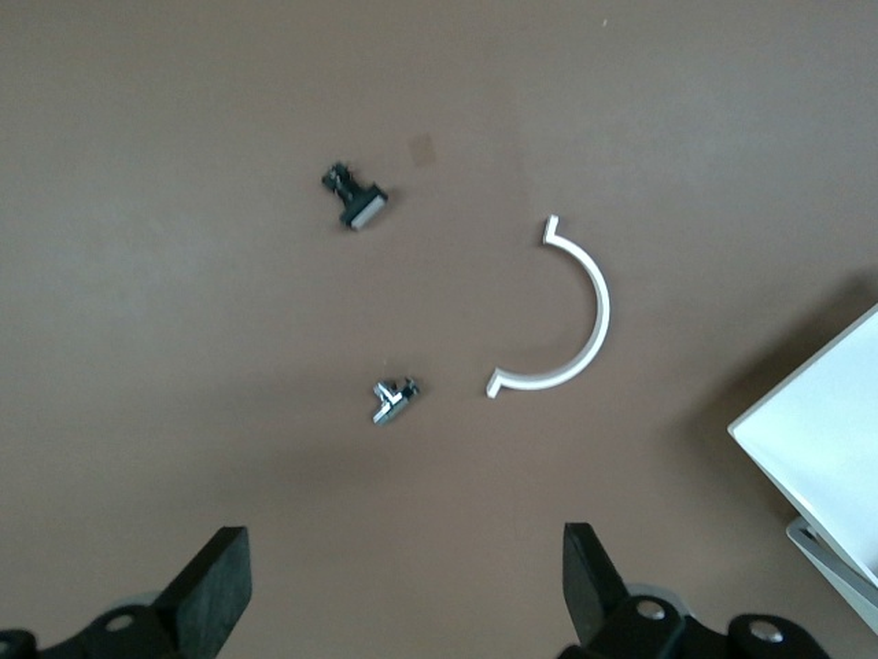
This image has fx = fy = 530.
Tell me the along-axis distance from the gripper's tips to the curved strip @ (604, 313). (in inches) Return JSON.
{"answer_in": 15.0}

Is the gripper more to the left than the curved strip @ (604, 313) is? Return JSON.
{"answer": true}

